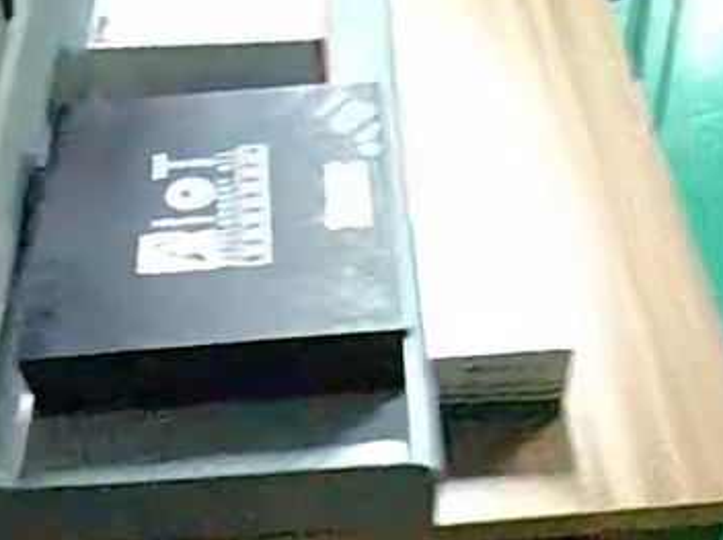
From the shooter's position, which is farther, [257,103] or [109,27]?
[109,27]

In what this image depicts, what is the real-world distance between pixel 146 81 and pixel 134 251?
163 millimetres

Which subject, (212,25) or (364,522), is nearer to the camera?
(364,522)

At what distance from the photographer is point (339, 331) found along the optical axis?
1.966 feet

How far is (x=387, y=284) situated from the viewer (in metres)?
0.61

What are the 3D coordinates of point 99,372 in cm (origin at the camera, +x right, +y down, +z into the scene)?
(-13.8, 5.4, 60.0)

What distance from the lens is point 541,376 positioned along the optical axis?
0.67 metres

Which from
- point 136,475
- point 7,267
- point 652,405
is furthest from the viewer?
point 652,405

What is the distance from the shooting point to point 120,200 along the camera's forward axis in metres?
0.68

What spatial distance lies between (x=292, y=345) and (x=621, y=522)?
0.738 ft

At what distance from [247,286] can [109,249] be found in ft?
0.29

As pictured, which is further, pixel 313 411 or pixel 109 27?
pixel 109 27

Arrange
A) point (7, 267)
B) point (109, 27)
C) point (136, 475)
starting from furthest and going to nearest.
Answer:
point (109, 27) > point (7, 267) > point (136, 475)

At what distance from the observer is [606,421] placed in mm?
1687

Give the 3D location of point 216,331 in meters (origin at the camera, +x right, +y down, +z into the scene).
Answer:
(-0.076, 0.033, 0.603)

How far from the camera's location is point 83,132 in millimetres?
745

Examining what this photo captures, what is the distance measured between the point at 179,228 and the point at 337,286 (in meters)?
0.11

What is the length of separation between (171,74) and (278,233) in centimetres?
16.9

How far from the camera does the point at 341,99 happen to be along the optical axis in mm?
719

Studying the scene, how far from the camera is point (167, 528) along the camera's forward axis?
0.64m

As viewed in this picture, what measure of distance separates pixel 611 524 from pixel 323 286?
0.738 ft

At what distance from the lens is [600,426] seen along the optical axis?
66.34 inches

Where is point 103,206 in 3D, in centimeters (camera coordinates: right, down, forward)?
(-15.1, -3.7, 68.0)
